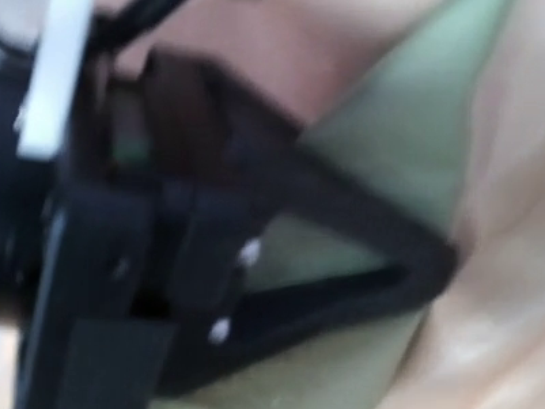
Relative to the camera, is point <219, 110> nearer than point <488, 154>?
Yes

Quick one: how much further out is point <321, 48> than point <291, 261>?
3.1 inches

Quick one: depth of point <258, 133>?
5.1 inches

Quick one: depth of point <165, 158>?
4.2 inches

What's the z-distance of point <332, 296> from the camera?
6.4 inches

